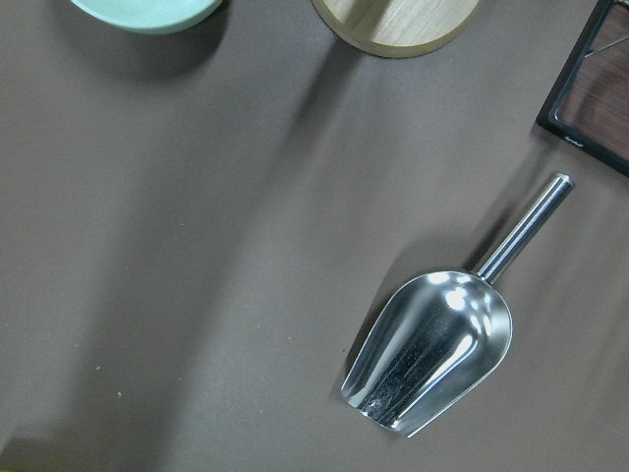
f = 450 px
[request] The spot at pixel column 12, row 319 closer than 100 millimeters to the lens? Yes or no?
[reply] No
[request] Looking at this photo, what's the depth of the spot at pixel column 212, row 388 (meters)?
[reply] 0.369 meters
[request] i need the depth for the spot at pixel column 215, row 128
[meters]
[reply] 0.358 meters
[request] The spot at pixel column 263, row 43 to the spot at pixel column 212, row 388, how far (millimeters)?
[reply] 279 millimeters
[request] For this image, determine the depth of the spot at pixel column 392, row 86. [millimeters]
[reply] 366 millimeters
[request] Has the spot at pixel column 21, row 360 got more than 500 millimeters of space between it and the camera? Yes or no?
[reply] No
